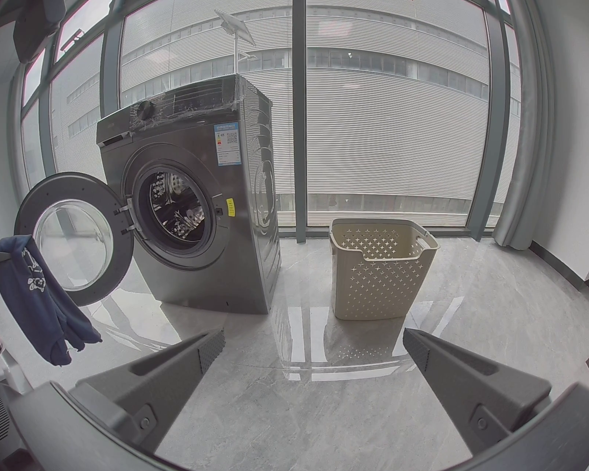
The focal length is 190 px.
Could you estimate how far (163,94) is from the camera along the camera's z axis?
0.398 m

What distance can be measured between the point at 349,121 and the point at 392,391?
1378mm

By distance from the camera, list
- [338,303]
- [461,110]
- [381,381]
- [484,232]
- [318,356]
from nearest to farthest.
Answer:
[381,381]
[318,356]
[338,303]
[461,110]
[484,232]

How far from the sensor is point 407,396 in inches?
16.33

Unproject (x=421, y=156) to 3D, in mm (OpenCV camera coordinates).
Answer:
(899, -569, 1125)

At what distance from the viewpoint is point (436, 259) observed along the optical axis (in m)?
1.032

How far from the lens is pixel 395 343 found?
59.5 cm

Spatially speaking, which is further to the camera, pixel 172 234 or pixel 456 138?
pixel 456 138

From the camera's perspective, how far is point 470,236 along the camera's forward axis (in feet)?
4.149

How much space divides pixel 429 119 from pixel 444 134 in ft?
0.550

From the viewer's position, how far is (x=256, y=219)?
601 mm

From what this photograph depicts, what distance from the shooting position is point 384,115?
40.68 inches

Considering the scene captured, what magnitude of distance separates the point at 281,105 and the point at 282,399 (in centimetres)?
141.5

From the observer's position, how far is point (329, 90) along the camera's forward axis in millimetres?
995

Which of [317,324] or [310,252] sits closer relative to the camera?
[317,324]

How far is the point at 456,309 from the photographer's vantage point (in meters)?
0.675

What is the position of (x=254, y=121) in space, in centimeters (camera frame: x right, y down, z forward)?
(-12.8, -35.0, 52.8)

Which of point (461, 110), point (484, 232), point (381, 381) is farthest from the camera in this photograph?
point (484, 232)

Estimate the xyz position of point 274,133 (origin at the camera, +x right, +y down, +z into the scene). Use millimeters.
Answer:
(-132, -651, 1128)

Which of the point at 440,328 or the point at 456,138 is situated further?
the point at 456,138

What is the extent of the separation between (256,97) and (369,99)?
2.857 feet

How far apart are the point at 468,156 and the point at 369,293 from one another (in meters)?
1.426

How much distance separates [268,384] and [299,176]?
1.027m
